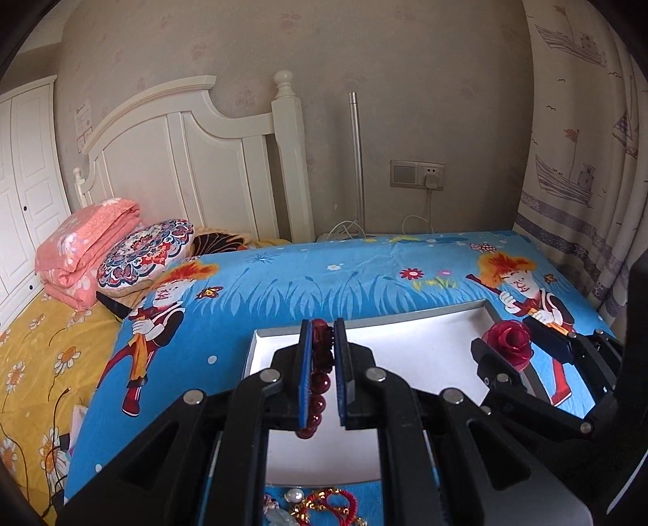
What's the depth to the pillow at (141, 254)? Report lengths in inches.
22.8 inches

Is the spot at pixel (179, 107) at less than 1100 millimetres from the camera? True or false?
True

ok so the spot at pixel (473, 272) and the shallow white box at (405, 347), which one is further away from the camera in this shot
The spot at pixel (473, 272)

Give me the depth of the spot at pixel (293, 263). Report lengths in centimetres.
44.1 centimetres

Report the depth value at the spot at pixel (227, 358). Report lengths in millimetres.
277 millimetres

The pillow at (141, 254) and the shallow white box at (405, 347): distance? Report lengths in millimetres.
700 millimetres

